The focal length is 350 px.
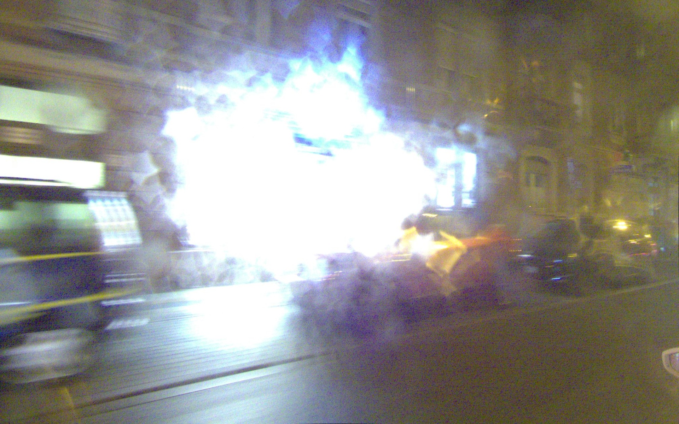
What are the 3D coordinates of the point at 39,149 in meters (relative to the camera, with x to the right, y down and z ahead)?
(-5.11, -1.05, 5.89)

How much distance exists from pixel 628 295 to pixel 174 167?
9.03 metres

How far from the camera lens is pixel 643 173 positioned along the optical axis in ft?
57.9

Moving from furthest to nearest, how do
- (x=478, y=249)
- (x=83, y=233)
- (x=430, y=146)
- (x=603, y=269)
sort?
1. (x=430, y=146)
2. (x=603, y=269)
3. (x=478, y=249)
4. (x=83, y=233)

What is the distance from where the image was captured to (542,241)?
7057 mm

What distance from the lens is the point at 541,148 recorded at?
43.4 feet

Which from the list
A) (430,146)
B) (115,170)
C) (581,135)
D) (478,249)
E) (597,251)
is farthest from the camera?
(581,135)

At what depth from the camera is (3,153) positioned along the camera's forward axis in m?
5.66

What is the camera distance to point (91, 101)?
6.21m

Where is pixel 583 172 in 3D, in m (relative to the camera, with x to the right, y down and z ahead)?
(10.40, -1.73, 15.02)

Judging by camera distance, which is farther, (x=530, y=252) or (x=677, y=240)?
(x=677, y=240)

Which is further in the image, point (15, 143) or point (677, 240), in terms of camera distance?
point (677, 240)

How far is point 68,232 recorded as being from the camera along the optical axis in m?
3.03

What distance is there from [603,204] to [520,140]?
6.60 metres

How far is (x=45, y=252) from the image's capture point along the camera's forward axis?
290 cm

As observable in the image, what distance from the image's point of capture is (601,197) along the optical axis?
51.2 feet

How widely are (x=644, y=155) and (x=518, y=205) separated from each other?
9748mm

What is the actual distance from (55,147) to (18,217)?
160 inches

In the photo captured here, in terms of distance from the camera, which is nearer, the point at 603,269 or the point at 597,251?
the point at 597,251

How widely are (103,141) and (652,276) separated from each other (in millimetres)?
12383

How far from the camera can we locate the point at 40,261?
2.84m

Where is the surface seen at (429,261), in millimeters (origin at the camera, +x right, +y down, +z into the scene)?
(1217, 628, 4868)

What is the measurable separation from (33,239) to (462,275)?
4961 mm
